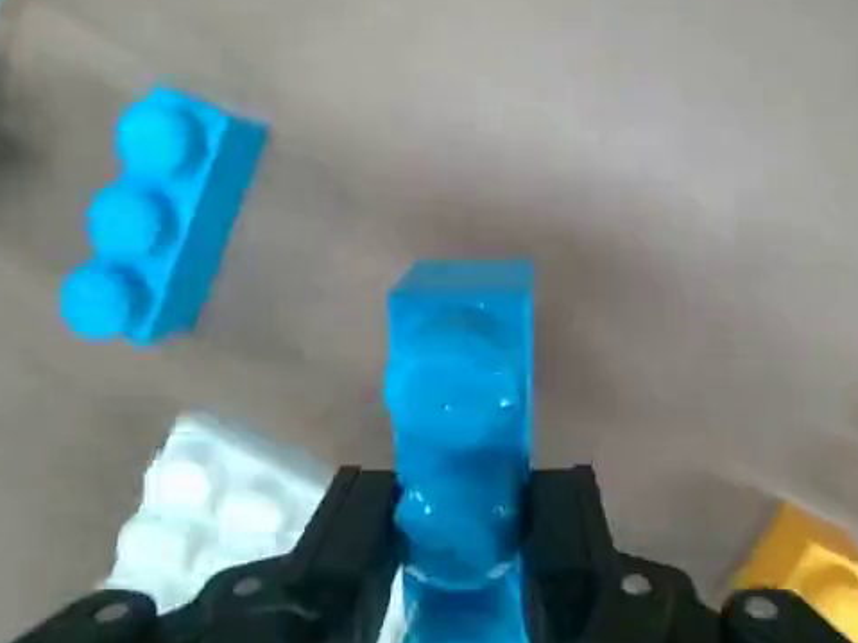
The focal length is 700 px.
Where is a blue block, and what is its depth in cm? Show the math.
Pixel: (160, 221)
Edges: (119, 335), (201, 102)
Apparent span = √((201 − 119)² + (335 − 102)²) = 247 px
Actual span ≈ 9.0 cm
Depth = focal length × actual span ÷ apparent span = 700 × 9.0 ÷ 247 = 25.5 cm
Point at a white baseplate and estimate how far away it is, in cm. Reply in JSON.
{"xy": [231, 498], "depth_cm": 27.2}
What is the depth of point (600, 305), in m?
0.29
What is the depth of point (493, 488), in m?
0.12
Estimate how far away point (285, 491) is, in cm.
28.1
